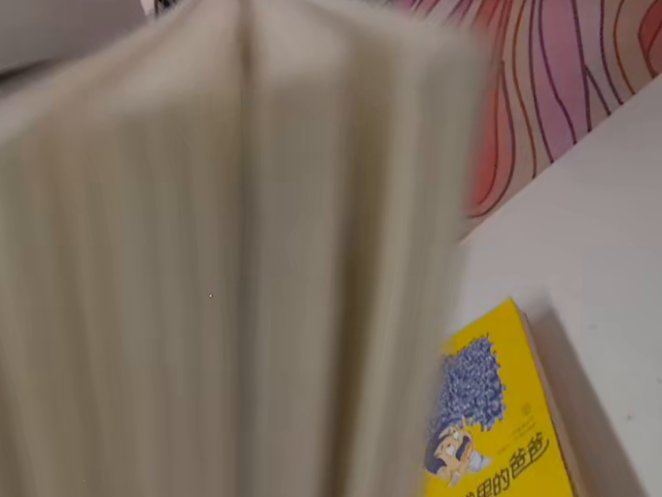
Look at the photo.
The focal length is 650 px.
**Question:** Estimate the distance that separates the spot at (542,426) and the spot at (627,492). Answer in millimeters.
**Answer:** 61

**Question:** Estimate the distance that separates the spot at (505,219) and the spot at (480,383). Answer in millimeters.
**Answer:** 210

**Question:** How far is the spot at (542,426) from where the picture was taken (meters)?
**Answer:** 0.469

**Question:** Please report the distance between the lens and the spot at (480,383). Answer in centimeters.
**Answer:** 53.7

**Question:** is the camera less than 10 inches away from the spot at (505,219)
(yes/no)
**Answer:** no

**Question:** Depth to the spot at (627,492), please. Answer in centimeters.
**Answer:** 44.6

